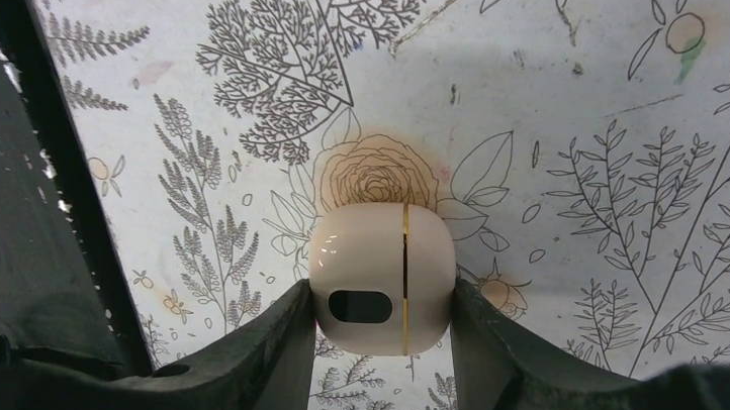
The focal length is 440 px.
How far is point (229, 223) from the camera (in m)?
0.158
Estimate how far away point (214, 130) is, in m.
0.139
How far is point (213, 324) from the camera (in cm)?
19.0
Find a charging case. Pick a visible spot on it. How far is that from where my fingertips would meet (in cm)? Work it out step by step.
Where the fingertips would meet: pixel (382, 289), depth ~ 14.9 cm
Charging case: pixel (382, 252), depth ~ 12.4 cm
Ahead = object depth - fingertip depth = 12.4 - 14.9 = -2.5 cm
Right of the fingertips ~ 0.0 cm
Down from the fingertips ~ -1.3 cm
Straight-line distance = sqrt(ahead**2 + right**2 + down**2) = sqrt((-2.5)**2 + 0.0**2 + (-1.3)**2) = 2.8 cm
